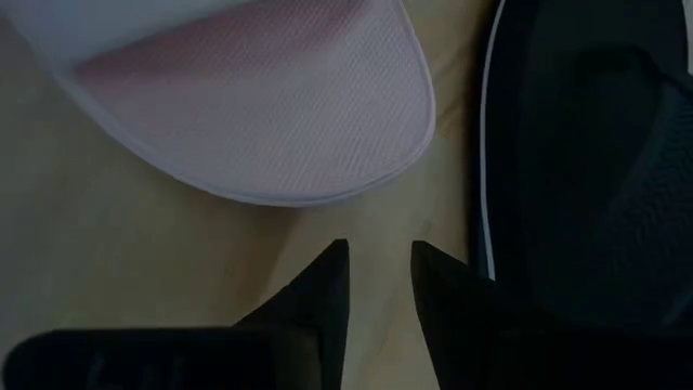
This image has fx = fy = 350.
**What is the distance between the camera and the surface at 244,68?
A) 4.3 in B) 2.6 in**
A) 4.3 in

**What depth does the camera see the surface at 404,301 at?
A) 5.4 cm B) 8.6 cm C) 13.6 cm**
C) 13.6 cm

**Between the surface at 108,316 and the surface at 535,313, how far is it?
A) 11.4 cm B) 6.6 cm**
A) 11.4 cm

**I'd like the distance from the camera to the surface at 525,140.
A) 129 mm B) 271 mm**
A) 129 mm

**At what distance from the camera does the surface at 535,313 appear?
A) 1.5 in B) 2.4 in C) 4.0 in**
B) 2.4 in

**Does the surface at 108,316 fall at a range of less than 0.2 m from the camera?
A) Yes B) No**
A) Yes

